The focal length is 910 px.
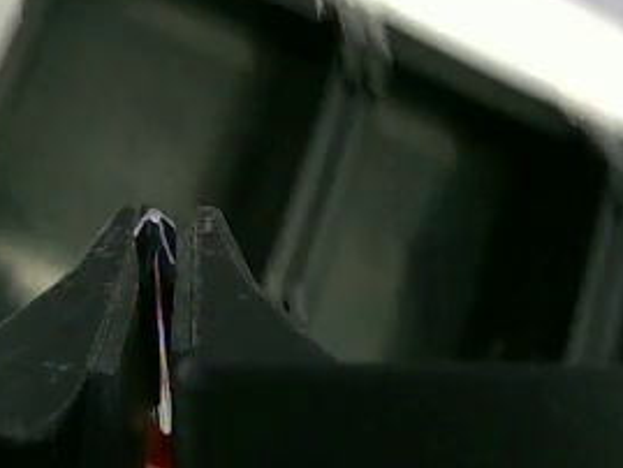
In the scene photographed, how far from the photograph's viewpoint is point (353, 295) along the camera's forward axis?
0.40 meters

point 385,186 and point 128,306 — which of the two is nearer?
point 128,306

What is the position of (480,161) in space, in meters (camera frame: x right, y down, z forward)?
(0.076, -0.034, 0.422)

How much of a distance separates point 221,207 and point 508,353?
129 mm

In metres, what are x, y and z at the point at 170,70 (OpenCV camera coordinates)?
(-0.060, -0.069, 0.374)

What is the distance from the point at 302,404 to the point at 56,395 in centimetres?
4.4

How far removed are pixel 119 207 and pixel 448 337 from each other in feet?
0.51

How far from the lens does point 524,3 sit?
456 millimetres

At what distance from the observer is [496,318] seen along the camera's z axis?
0.40 meters

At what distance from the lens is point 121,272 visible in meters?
0.11

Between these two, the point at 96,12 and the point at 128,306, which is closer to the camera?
the point at 128,306

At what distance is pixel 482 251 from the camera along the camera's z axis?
0.42 metres

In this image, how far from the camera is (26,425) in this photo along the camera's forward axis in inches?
2.39

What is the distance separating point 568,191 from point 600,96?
0.11m

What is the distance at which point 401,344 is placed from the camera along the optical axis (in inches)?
15.96

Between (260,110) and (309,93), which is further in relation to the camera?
(260,110)

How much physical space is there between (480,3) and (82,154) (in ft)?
0.69

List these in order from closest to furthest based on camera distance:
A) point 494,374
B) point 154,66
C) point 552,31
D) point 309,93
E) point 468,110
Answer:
point 494,374, point 309,93, point 154,66, point 468,110, point 552,31

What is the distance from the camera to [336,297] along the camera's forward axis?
0.40 metres

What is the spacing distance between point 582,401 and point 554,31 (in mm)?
452

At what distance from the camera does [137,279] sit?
0.383ft

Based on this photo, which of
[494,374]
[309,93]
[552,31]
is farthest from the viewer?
[552,31]

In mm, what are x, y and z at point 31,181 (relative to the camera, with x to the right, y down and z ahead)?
(-111, -20, 350)
